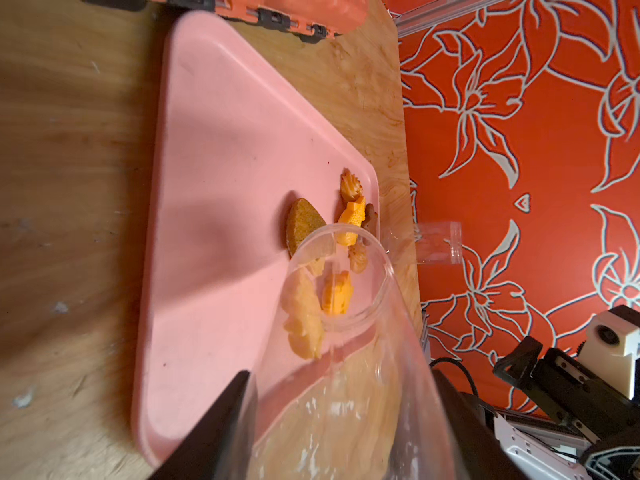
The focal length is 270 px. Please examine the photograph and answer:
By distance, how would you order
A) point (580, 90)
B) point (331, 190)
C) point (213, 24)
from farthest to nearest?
point (580, 90), point (331, 190), point (213, 24)

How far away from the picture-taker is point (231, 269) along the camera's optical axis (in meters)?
0.169

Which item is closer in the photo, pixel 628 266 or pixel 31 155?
pixel 31 155

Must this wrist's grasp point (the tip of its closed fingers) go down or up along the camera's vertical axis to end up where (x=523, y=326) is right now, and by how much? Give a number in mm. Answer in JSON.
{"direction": "down", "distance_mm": 166}

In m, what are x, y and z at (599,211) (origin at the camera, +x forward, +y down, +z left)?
(0.552, -0.059, -0.616)

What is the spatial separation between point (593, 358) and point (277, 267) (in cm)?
39.5

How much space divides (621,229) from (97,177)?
0.857 m

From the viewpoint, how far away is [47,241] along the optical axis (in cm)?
10.1

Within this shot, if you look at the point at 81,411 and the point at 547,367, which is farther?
the point at 547,367

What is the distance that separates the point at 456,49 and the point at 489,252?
478mm

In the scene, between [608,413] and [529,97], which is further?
[529,97]

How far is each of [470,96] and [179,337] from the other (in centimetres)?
74.4

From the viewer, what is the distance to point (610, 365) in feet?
0.965

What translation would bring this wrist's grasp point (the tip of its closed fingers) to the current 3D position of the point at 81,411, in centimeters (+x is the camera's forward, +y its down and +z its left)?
(1.2, 1.3, 9.6)

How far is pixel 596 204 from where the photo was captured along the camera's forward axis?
0.552m

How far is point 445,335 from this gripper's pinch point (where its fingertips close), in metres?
0.827

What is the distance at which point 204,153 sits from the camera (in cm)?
15.4

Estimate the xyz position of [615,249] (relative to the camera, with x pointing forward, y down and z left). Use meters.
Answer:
(0.554, 0.019, -0.653)

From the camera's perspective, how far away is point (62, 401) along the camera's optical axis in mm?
104

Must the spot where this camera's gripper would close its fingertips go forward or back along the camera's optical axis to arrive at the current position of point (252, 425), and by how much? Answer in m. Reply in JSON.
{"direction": "back", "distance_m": 0.024}

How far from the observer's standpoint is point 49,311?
10.1 centimetres

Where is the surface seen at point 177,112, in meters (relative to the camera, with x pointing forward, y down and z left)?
(0.140, -0.061, 0.072)

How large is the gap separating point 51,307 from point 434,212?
75.5cm

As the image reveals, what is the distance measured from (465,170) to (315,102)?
54.7 centimetres

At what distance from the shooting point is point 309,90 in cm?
25.8

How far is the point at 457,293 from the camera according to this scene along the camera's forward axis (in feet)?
2.460

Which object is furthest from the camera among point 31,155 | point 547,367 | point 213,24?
point 547,367
